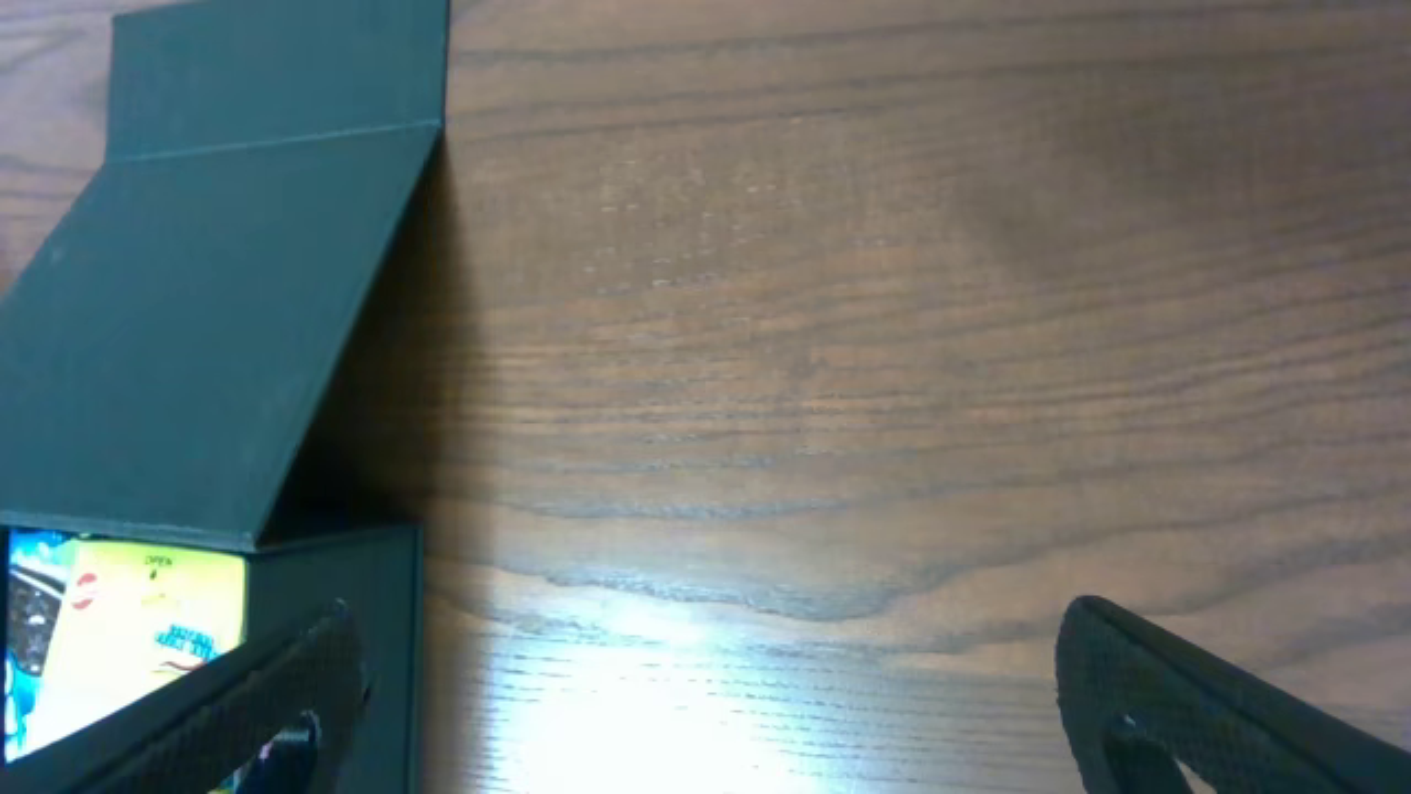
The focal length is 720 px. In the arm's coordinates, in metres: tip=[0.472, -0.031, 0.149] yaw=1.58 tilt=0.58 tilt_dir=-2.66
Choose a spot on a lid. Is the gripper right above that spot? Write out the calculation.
Lid: pixel (184, 301)
Where the gripper would land: (831, 531)
Error right in the picture ≈ -0.252 m
Error up in the picture ≈ 0.086 m
Picture right, in the arm's axes = (cos(yaw), sin(yaw)) = (cos(1.58), sin(1.58)) = (-0.009, 1.000)
Picture up, in the arm's axes = (-sin(yaw), cos(yaw)) = (-1.000, -0.009)
Move = error right × picture right + error up × picture up = -0.252 × (-0.009, 1.000) + 0.086 × (-1.000, -0.009) = (-0.084, -0.253) m
Goal = tip + move = (0.472, -0.031) + (-0.084, -0.253) = (0.388, -0.284) m
Distance to move = √((-0.084)² + (-0.253)²) = 0.267 m
Lined up (within 0.02 m)? 0.267 ≥ 0.02, so no
